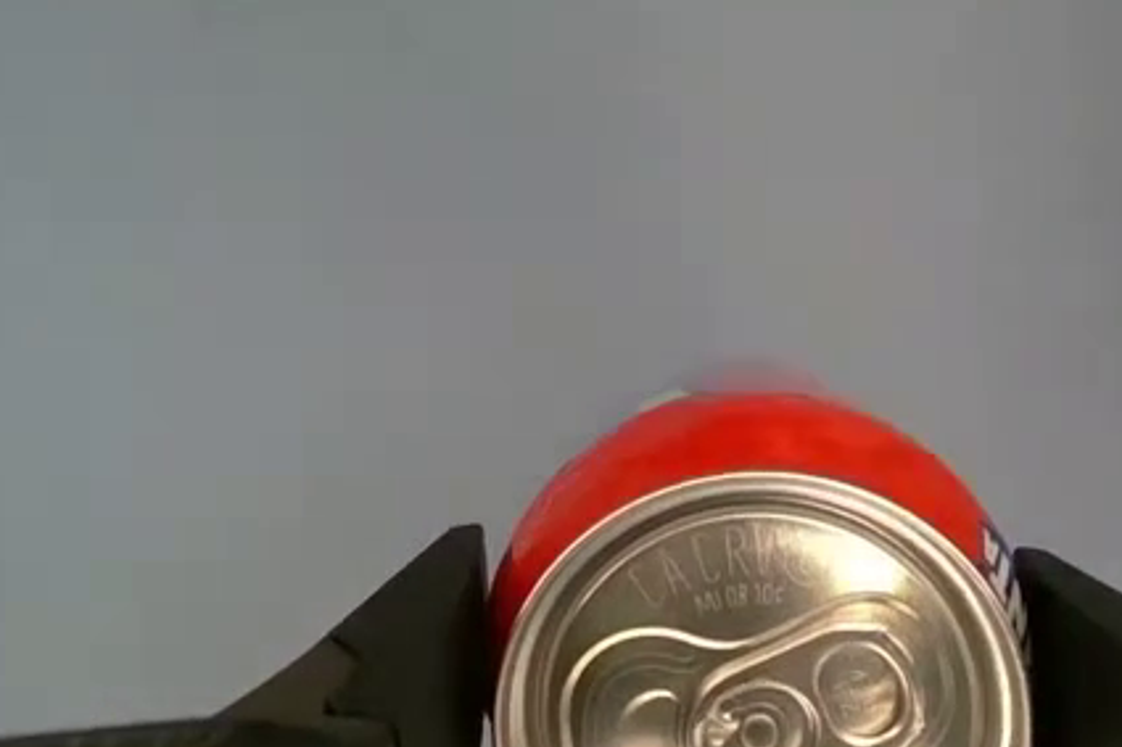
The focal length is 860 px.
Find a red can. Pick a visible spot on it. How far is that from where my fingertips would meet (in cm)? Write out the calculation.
Where the fingertips would meet: pixel (773, 594), depth ≈ 10.9 cm
Red can: pixel (766, 724), depth ≈ 8.7 cm
Forward = object depth - fingertip depth = 8.7 - 10.9 = -2.2 cm
Right of the fingertips ≈ -0.3 cm
Down from the fingertips ≈ 1.0 cm
Total distance = √(forward² + right² + down²) = √((-2.2)² + (-0.3)² + 1.0²) = 2.4 cm
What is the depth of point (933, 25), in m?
0.281
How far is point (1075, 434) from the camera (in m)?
0.282
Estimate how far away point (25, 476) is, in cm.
28.1
